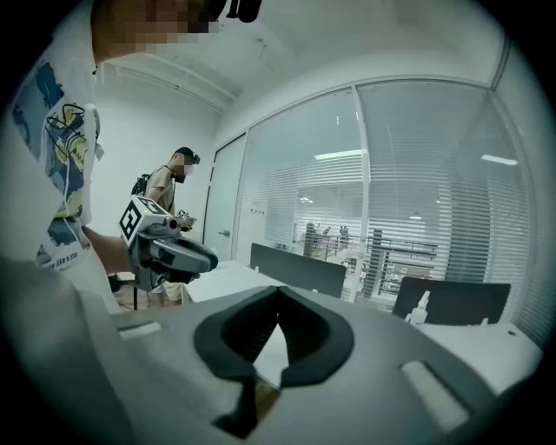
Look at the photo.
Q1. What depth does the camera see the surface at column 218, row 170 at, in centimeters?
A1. roughly 183.2 cm

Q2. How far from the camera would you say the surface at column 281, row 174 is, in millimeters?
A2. roughly 1078 mm

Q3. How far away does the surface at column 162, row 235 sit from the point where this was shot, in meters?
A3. roughly 0.179 m

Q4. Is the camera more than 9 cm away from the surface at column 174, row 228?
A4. yes

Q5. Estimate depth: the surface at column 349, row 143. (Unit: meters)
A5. roughly 0.751 m

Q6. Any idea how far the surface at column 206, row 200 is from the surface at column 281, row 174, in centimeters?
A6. roughly 152.0 cm

